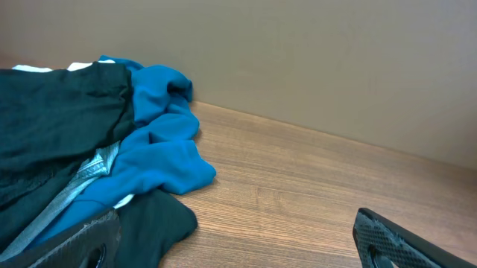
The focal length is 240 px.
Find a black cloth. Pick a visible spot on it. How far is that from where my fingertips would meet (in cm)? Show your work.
Where the fingertips would meet: pixel (236, 220), depth ≈ 9.5 cm
Black cloth: pixel (158, 220), depth ≈ 26.7 cm
Forward = object depth − fingertip depth = 26.7 − 9.5 = 17.2 cm
Right of the fingertips ≈ -8.8 cm
Down from the fingertips ≈ 6.2 cm
Total distance = √(forward² + right² + down²) = √(17.2² + (-8.8)² + 6.2²) = 20.3 cm
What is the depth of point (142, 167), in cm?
32.7
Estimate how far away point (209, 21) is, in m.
0.512
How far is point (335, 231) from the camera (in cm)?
35.3
